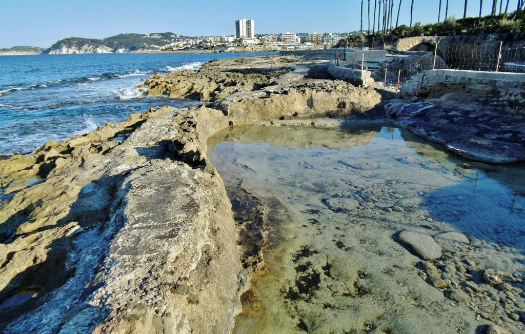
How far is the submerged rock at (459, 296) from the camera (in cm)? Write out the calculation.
Opposite edges: (447, 296), (470, 297)
Physical size ~ 26.7 cm
Size in the image = sqrt((470 - 447)**2 + (297 - 296)**2) = 23 px
Focal length ~ 310 px
Depth = focal length * physical size / size in the image = 310 * 26.7 / 23 = 359.9 cm
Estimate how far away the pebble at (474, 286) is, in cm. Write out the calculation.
Opposite edges: (465, 281), (481, 291)
Physical size ~ 24.0 cm
Size in the image = sqrt((481 - 465)**2 + (291 - 281)**2) = 19 px
Depth = focal length * physical size / size in the image = 310 * 24.0 / 19 = 391.6 cm
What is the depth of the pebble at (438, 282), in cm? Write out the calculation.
Opposite edges: (428, 281), (447, 284)
Physical size ~ 24.8 cm
Size in the image = sqrt((447 - 428)**2 + (284 - 281)**2) = 19 px
Depth = focal length * physical size / size in the image = 310 * 24.8 / 19 = 404.6 cm
